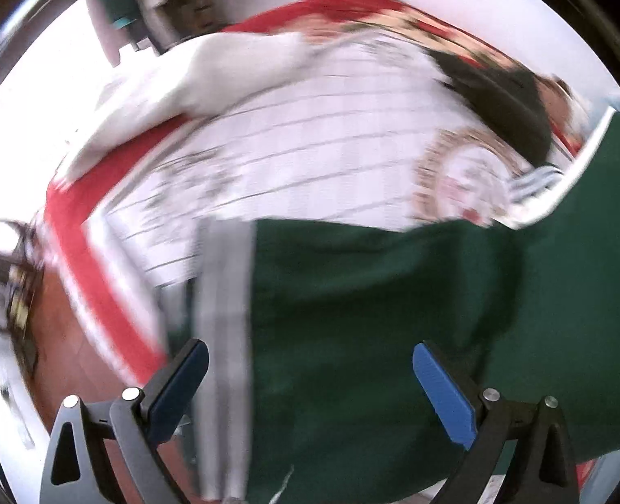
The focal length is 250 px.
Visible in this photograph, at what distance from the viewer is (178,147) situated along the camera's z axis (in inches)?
12.24

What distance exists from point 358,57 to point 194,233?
45.3 centimetres

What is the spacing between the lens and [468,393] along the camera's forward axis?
6.0cm

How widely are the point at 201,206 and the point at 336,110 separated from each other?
0.769ft

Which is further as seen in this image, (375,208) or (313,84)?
(313,84)

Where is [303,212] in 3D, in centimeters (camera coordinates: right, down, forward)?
(-0.7, -4.3, 27.1)

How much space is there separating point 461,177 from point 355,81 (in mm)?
240

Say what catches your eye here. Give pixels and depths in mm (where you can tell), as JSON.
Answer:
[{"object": "striped ribbed band", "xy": [221, 337]}, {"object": "dark cloth", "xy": [498, 101]}, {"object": "bed", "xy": [307, 154], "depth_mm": 299}]

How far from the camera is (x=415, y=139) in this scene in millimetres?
310

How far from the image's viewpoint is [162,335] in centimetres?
21.6

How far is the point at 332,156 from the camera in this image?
298mm

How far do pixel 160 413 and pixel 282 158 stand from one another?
294 millimetres

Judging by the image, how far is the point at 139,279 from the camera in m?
0.236

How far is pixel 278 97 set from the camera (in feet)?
1.102

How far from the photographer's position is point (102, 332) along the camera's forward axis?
0.743 ft

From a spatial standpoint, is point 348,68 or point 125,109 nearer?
point 125,109

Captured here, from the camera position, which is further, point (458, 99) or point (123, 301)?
point (458, 99)

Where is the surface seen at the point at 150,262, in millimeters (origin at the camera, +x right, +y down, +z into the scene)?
(-183, 9, 245)
